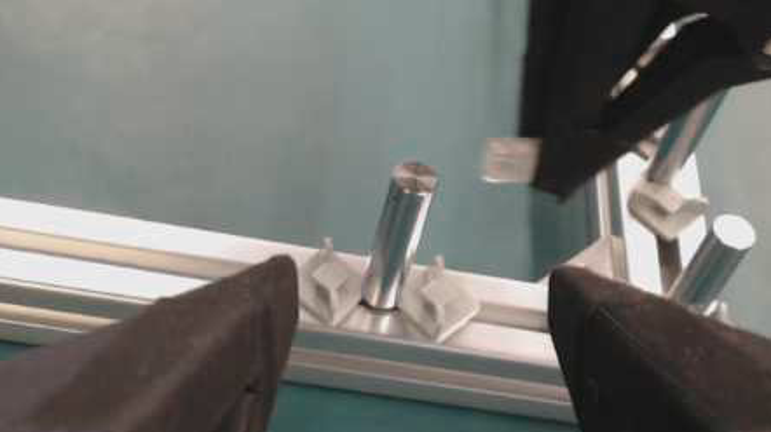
- What gripper opening do I need for the slim silver cylindrical post seen at [410, 192]?
- 1.2 cm
- depth from camera for the slim silver cylindrical post seen at [410, 192]
A) 58.0 cm
B) 28.4 cm
- B)
